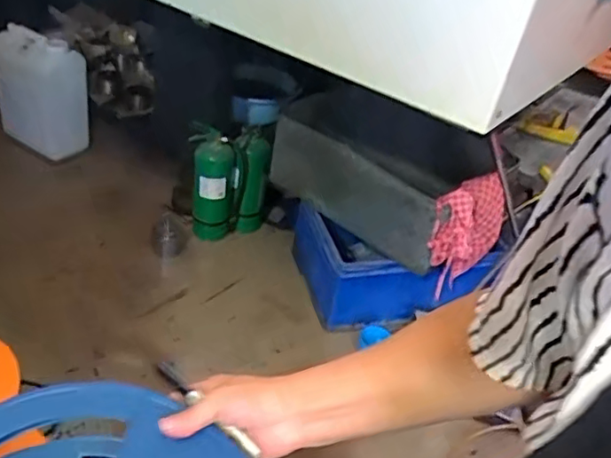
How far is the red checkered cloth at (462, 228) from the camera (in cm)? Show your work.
Opposite edges: (463, 181), (438, 300)
True span ≈ 30.1 cm
Span in pixels = √((463 − 438)² + (300 − 181)²) = 122 px
Focal length ≈ 600 px
Distance from the camera = focal length × true span / span in pixels = 600 × 30.1 / 122 = 148.0 cm
